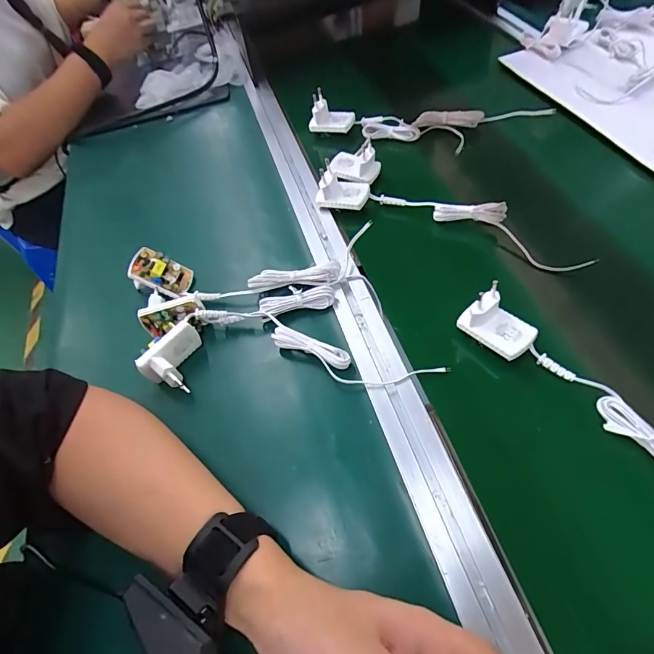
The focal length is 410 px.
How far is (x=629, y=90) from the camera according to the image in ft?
1.794

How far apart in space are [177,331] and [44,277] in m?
1.039

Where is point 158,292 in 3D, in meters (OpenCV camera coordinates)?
(-0.179, -0.036, 0.434)

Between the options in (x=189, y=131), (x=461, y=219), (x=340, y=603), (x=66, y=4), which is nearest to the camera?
(x=340, y=603)

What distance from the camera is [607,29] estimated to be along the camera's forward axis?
0.640m

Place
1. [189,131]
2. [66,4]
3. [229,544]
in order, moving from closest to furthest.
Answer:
[229,544], [189,131], [66,4]

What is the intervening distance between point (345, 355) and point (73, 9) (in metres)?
1.309

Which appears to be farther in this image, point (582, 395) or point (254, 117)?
point (254, 117)

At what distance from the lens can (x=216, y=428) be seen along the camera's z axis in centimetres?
36.5

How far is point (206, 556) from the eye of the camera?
0.803 feet

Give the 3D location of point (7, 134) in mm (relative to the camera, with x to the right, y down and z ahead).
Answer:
(-514, -310, 659)

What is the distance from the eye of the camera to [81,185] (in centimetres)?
81.3

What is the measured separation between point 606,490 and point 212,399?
1.113 ft

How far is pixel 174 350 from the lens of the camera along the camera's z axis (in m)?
0.384

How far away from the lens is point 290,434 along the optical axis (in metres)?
0.357

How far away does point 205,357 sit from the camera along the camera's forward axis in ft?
1.336

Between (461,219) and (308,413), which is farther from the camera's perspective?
(461,219)

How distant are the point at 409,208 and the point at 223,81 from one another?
480 mm

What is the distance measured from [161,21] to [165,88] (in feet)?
1.141

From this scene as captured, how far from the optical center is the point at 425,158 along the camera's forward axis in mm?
541

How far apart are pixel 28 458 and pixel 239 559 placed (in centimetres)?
14.7

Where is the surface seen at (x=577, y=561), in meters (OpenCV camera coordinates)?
(0.200, 0.187, 0.326)
